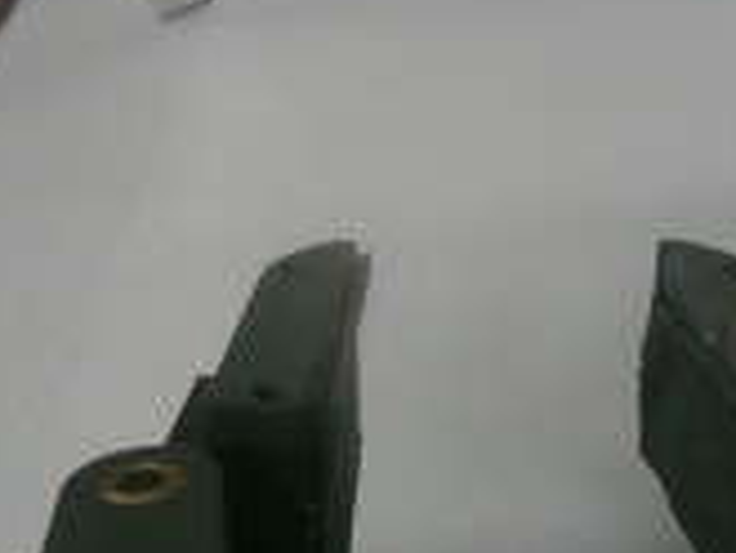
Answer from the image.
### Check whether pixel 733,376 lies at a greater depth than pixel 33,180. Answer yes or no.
No.

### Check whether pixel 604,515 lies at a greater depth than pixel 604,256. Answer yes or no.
No.

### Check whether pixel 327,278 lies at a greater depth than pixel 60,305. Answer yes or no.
No.

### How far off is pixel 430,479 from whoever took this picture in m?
0.139 metres.

